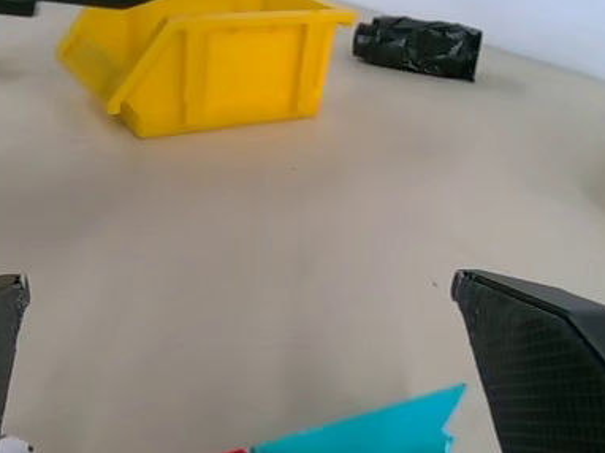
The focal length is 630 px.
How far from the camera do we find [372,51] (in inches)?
24.62

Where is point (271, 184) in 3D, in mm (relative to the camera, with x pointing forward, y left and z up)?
(400, 21, 27)

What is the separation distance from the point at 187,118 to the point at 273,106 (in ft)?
0.223

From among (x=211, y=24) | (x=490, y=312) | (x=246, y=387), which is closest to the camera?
(x=490, y=312)

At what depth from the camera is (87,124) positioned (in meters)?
0.436

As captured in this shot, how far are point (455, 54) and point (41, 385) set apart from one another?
50.8 centimetres

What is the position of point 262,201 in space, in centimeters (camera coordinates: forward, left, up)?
(37.6, 2.5, 1.5)

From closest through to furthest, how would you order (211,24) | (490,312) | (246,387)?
(490,312), (246,387), (211,24)

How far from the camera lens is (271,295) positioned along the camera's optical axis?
0.289 metres

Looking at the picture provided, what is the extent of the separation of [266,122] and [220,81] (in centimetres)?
8.2

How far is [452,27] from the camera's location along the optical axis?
23.91 inches

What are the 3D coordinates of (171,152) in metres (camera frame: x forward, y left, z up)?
(0.419, 0.089, 0.050)

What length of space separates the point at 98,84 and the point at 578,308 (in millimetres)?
385

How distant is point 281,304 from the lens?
0.933 ft

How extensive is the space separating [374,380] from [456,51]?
437 millimetres

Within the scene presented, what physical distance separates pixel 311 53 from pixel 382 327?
23.1cm

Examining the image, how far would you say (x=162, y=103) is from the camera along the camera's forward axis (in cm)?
39.3

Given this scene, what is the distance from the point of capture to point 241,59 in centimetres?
41.1

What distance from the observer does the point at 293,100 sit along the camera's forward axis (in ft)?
1.500

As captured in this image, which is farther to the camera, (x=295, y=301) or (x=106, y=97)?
(x=106, y=97)

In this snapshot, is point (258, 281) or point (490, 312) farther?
point (258, 281)

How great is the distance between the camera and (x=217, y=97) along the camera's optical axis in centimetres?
41.6

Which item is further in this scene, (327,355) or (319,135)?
(319,135)
